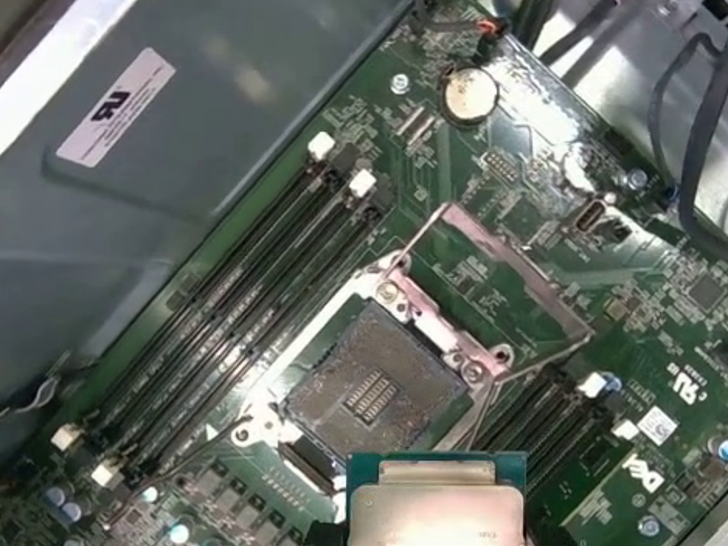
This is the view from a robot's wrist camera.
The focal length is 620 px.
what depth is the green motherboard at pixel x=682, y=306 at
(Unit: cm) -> 24.1
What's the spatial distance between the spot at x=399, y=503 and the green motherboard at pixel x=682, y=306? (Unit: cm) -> 16.2
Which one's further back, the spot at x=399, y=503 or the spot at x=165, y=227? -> spot at x=165, y=227
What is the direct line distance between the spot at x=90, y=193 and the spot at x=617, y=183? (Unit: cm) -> 19.0
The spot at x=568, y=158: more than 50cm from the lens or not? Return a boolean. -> False
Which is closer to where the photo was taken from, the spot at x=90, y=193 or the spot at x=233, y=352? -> spot at x=90, y=193
